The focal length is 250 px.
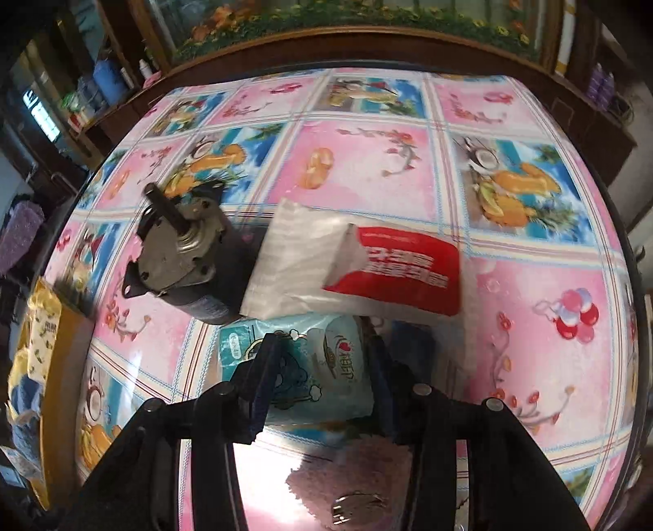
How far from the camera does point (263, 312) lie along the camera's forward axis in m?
0.116

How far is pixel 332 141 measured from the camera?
20.3cm

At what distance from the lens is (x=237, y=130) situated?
24.0 cm

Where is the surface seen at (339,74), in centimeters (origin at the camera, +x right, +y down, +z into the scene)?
(2.4, -29.9, 28.3)

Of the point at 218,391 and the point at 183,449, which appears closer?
the point at 218,391

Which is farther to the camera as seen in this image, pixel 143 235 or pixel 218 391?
pixel 143 235

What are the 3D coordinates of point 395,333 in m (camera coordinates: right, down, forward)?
(0.038, 0.030, 0.127)

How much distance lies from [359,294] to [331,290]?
0.039 feet

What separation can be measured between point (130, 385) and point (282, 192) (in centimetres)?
18.6

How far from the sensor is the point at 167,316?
0.487 ft

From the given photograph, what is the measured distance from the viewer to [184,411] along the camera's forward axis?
2.66 inches

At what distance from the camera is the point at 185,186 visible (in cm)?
20.8

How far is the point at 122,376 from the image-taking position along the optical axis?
13.4cm

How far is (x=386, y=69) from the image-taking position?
0.282 m

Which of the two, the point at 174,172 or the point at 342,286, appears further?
the point at 174,172

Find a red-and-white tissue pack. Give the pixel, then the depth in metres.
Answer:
(355, 269), 0.107 metres

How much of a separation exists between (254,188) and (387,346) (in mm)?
153

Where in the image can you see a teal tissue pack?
[322,367]

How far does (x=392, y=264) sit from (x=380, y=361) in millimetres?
41

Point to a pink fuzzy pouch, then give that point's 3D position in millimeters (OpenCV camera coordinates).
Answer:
(350,478), at (14, 102, 96)
